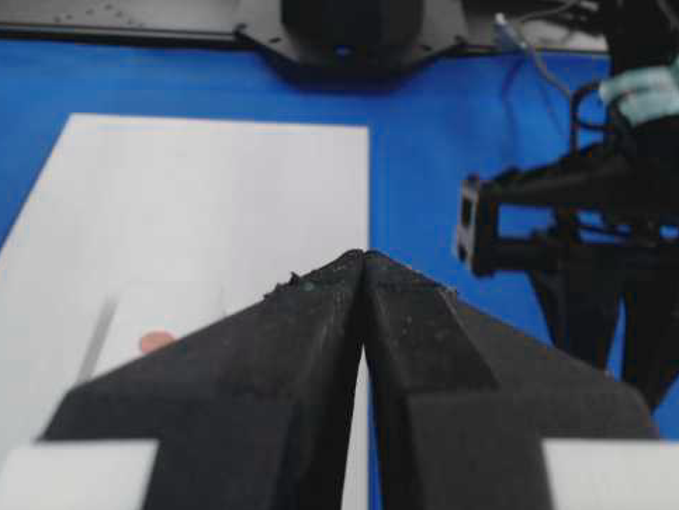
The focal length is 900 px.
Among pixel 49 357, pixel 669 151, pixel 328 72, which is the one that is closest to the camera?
pixel 669 151

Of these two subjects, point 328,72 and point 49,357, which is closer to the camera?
point 49,357

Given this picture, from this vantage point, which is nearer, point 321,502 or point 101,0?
point 321,502

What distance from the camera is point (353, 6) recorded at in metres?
0.655

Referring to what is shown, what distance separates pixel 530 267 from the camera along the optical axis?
13.29 inches

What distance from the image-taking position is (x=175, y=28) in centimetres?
70.2

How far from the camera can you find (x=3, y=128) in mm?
594

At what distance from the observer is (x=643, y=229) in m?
0.331

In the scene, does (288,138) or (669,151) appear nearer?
(669,151)

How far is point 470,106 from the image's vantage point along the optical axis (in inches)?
25.30

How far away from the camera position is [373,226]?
1.721 feet

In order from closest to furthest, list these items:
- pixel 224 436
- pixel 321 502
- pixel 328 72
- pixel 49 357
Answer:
pixel 224 436 → pixel 321 502 → pixel 49 357 → pixel 328 72

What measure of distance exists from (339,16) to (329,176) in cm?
16.4

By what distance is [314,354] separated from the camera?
0.234ft

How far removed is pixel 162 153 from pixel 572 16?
379 mm

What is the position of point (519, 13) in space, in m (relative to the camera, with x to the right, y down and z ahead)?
(0.153, -0.206, 0.758)

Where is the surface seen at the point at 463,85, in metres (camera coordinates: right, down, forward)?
(0.092, -0.127, 0.664)

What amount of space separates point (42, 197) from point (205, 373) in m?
0.496

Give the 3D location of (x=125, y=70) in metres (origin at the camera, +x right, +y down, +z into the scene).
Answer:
(-0.157, -0.135, 0.656)

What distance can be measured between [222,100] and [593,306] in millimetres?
371

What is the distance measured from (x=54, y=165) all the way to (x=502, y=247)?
1.075 feet

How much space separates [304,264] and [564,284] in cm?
18.8

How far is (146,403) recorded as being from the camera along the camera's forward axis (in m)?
0.057
